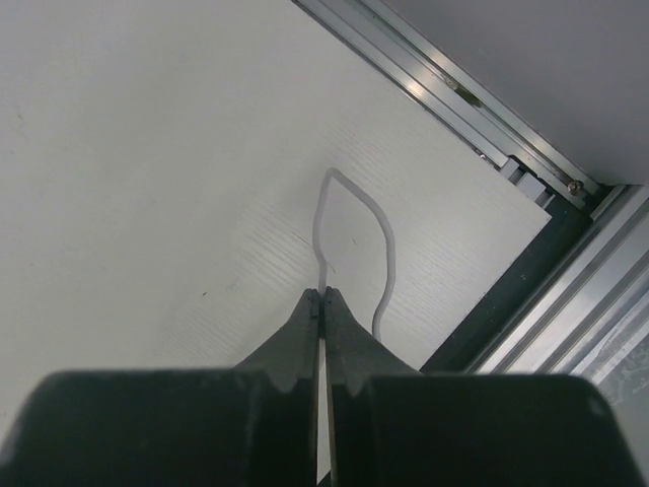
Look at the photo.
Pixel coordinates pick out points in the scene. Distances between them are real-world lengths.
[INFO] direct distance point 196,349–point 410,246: 196 mm
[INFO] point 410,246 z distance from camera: 311 mm
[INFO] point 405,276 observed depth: 315 mm
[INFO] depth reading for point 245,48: 290 mm
